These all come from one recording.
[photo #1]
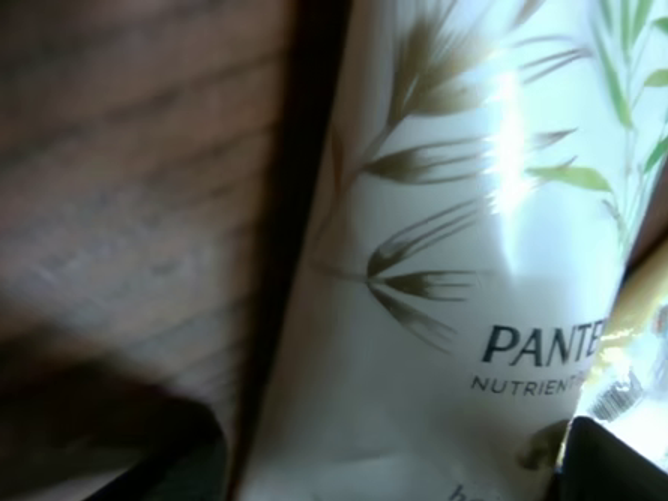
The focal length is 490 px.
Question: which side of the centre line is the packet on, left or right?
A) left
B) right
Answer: B

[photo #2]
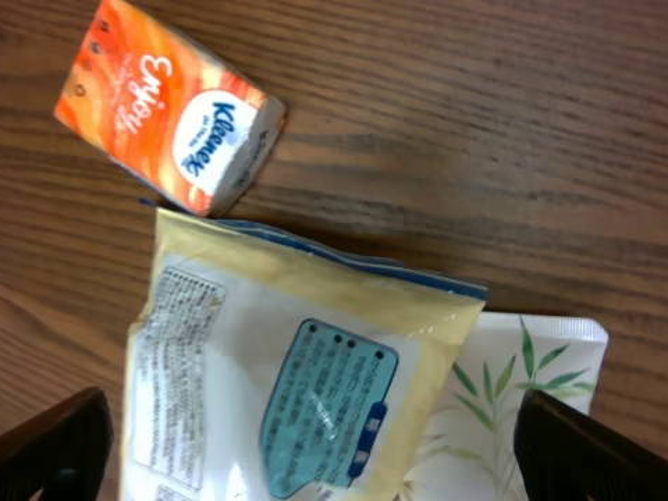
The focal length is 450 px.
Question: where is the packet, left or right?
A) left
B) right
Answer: A

